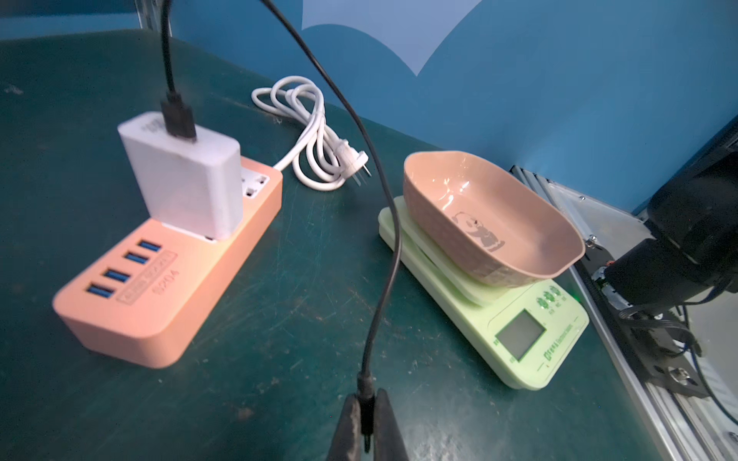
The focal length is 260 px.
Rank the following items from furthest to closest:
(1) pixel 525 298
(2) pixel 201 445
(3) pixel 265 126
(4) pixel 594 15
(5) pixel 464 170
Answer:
(4) pixel 594 15, (3) pixel 265 126, (5) pixel 464 170, (1) pixel 525 298, (2) pixel 201 445

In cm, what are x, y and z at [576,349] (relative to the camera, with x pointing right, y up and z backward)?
(18.9, -8.3, -23.0)

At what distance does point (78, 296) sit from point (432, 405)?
18.8 cm

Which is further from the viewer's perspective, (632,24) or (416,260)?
(632,24)

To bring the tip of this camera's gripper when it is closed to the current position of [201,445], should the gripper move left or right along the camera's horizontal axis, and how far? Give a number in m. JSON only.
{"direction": "left", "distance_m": 0.074}

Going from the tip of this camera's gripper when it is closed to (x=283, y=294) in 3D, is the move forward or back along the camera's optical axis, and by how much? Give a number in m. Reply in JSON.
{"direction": "forward", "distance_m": 0.082}

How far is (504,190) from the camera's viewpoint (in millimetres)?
263

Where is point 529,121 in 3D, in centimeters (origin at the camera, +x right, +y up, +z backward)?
(28.9, 21.0, -45.2)

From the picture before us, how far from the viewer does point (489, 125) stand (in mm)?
463

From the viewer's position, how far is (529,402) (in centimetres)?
18.1

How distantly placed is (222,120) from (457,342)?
331mm

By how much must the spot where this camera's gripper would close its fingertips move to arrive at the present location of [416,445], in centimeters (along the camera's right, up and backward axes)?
(2.9, -5.1, -4.8)

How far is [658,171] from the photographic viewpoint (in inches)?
18.79

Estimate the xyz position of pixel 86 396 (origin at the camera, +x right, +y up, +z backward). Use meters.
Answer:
(-0.126, -0.062, -0.116)

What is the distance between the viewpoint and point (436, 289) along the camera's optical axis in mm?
201

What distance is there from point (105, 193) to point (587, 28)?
0.59 m

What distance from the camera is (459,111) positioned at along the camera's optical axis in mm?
454

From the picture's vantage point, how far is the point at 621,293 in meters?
0.27

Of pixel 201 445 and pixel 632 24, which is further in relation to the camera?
pixel 632 24

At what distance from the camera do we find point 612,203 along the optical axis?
526mm

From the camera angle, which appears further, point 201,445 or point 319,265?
point 319,265

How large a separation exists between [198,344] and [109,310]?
1.70 inches

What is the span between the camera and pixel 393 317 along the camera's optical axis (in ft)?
0.63

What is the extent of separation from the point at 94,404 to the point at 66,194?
0.15 m

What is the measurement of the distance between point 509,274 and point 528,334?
66 millimetres

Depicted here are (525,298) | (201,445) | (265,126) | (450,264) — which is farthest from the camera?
(265,126)

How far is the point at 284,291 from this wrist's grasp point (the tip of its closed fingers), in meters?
0.10
